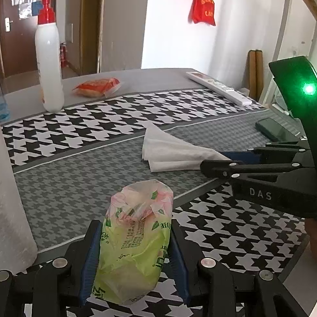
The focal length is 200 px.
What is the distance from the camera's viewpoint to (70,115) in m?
0.286

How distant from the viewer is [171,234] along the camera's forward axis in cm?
10.4

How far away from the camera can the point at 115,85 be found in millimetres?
354

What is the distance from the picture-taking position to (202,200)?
0.643ft

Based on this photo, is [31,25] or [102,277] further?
[31,25]

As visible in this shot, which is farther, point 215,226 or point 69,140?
point 69,140

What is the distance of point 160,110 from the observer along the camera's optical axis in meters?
0.330

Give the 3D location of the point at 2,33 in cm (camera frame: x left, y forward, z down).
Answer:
(244.7, 204.8, -218.5)

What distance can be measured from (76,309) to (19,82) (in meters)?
3.287

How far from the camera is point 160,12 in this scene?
3.641ft

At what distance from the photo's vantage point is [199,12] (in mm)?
1174

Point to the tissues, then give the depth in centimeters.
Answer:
(170, 152), 22.1 centimeters

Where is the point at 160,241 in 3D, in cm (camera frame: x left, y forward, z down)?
(-0.2, 9.7, 4.3)

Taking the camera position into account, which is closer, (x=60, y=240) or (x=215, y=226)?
(x=60, y=240)

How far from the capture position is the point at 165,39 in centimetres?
127.7

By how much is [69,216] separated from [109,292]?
8.8 cm

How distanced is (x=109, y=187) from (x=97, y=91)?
0.702ft

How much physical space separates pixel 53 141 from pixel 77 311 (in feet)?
0.662
